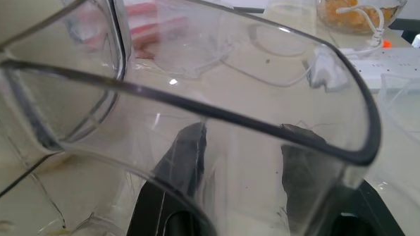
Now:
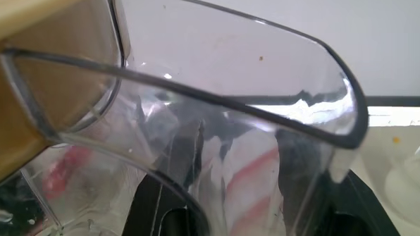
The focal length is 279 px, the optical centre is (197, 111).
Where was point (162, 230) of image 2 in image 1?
on the gripper
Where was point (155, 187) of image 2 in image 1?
on the gripper
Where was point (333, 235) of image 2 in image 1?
on the gripper
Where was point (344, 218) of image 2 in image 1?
on the gripper
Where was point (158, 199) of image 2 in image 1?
on the gripper
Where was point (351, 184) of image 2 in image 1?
on the gripper
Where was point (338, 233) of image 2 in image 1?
on the gripper
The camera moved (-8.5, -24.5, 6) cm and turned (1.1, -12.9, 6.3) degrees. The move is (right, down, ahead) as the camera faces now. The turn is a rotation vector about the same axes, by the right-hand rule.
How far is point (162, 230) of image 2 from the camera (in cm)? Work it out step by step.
In image 1: it moves with the camera, so can't triangulate
Depth by eye ≈ 6.2 cm
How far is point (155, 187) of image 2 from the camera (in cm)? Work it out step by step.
In image 1: it moves with the camera, so can't triangulate
Depth by eye ≈ 6.3 cm
